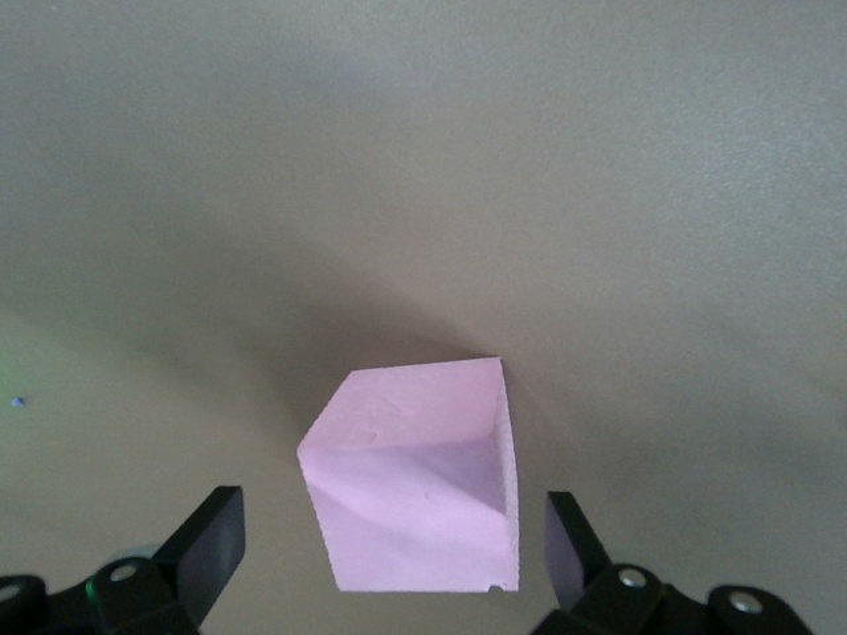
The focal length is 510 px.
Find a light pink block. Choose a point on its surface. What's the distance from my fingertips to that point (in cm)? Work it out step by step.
Where the fingertips would meet: at (395, 517), depth ≈ 16.4 cm
Light pink block: at (406, 455), depth ≈ 15.6 cm
Ahead = object depth - fingertip depth = 15.6 - 16.4 = -0.8 cm
Right of the fingertips ≈ 0.4 cm
Down from the fingertips ≈ -2.2 cm
Distance = √(ahead² + right² + down²) = √((-0.8)² + 0.4² + (-2.2)²) = 2.4 cm
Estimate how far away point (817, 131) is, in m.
0.163
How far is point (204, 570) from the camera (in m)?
0.125
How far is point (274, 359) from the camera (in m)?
0.221
